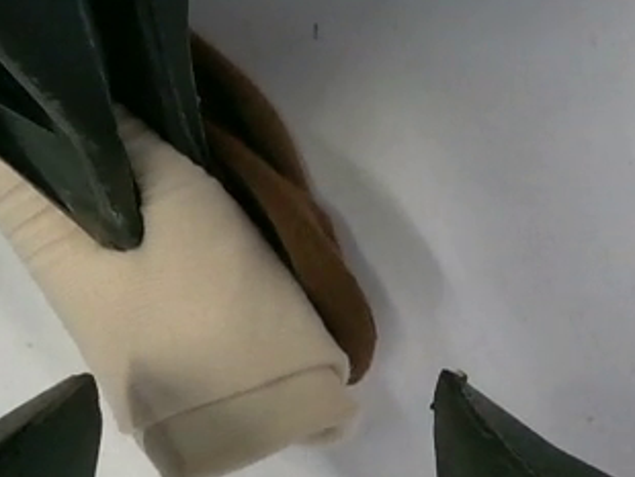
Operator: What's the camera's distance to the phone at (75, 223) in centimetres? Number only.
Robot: not in this picture
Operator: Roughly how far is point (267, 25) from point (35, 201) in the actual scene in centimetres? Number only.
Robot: 6.0
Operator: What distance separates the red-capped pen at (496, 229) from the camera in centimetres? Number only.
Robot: not found
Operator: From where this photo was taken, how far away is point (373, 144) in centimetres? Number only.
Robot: 17.5
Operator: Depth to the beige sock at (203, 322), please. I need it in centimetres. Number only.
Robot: 14.5
